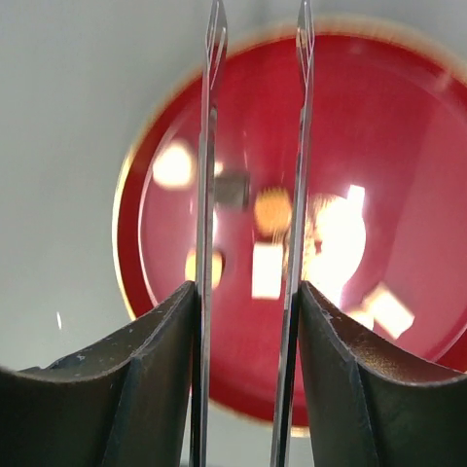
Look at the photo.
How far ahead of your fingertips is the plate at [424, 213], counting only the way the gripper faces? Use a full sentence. The fingertips would draw even with the plate at [424, 213] after a forward move of 11.9 centimeters.
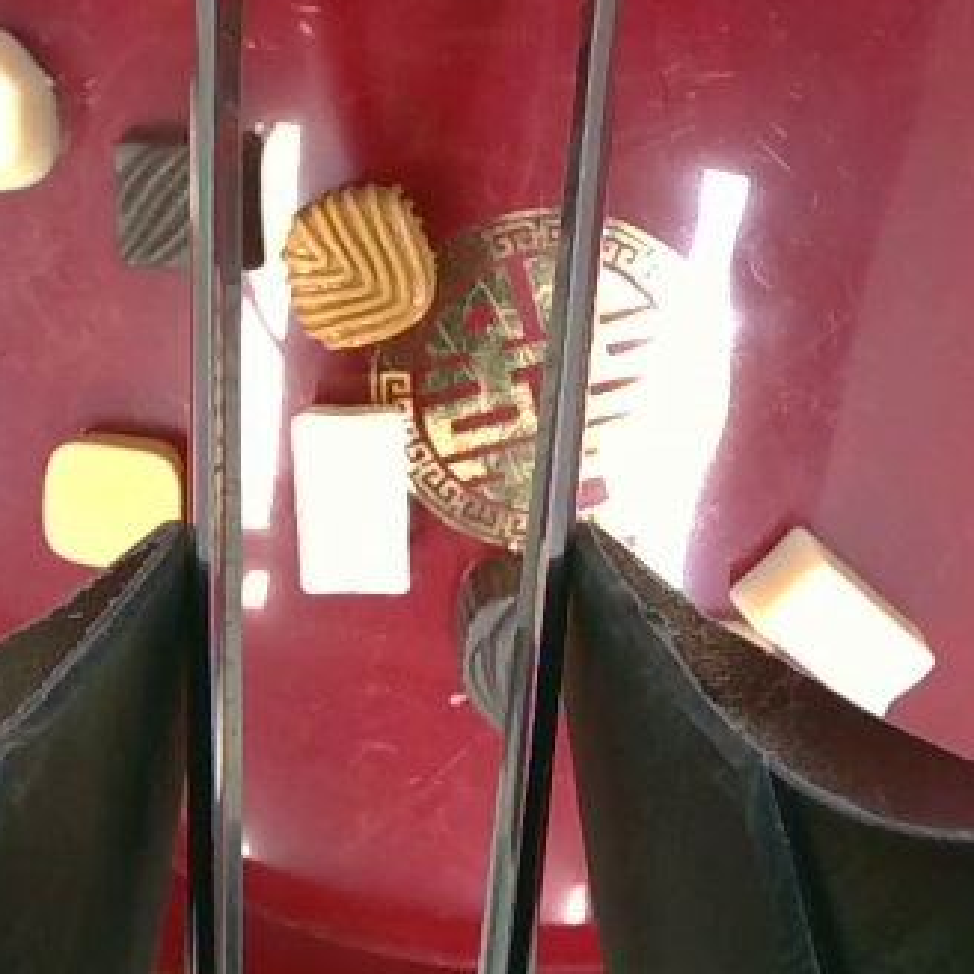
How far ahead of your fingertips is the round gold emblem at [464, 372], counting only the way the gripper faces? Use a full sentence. The fingertips would draw even with the round gold emblem at [464, 372] after a forward move of 7.2 centimeters.
